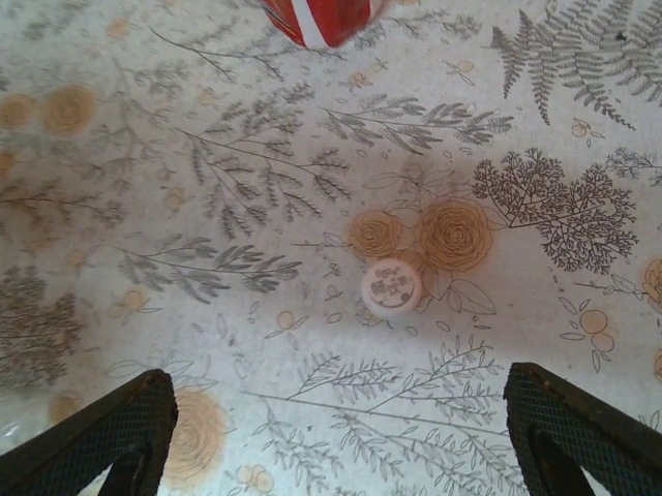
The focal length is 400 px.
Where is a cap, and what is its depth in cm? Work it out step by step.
Location: (392, 287)
Edges: (362, 297), (420, 278)
Span in the image = √((420 - 362)² + (297 - 278)²) = 61 px
Actual span ≈ 2.9 cm
Distance = focal length · actual span / span in the image = 400 · 2.9 / 61 = 19.0 cm
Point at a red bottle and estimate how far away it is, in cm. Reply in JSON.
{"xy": [316, 19], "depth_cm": 22.2}
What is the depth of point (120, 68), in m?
0.267
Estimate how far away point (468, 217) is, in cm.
21.2
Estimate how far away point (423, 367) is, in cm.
19.6
